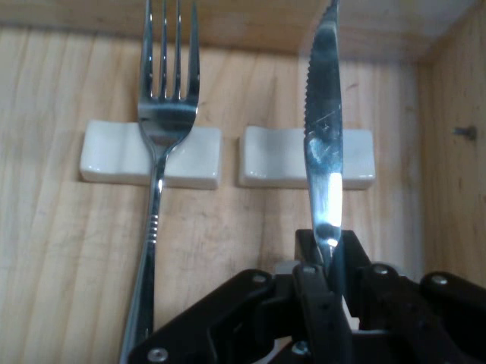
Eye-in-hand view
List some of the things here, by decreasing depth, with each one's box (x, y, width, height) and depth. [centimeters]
silver fork: [120, 0, 80, 364], 25.1 cm
metal screw: [453, 126, 24, 14], 23.9 cm
metal screw: [374, 265, 14, 10], 14.1 cm
metal screw: [302, 266, 14, 8], 14.0 cm
metal screw: [253, 274, 14, 10], 13.7 cm
metal screw: [431, 275, 17, 10], 13.7 cm
metal screw: [292, 340, 19, 16], 10.5 cm

